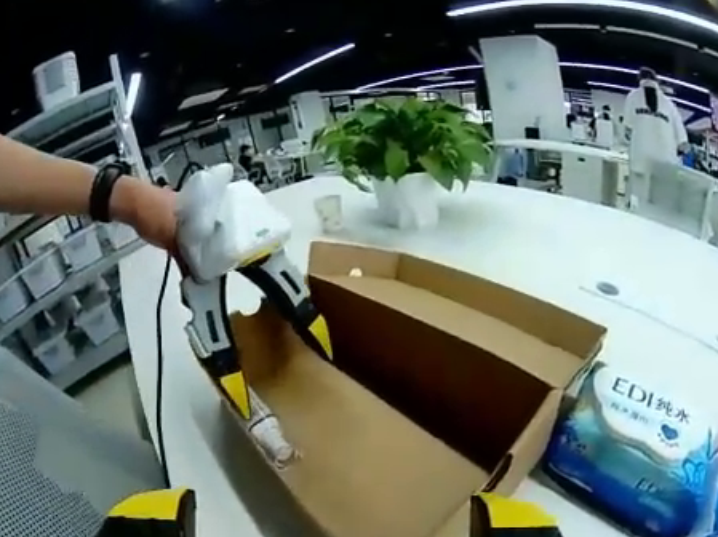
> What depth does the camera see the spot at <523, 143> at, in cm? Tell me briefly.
Maybe 319.0 centimetres.
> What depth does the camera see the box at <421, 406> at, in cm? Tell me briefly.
Maybe 28.6 centimetres.
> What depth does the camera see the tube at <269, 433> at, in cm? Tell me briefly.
Maybe 25.4 centimetres.
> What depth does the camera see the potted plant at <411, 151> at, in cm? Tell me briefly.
Maybe 65.5 centimetres.
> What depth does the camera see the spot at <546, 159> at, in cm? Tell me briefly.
Maybe 386.8 centimetres.
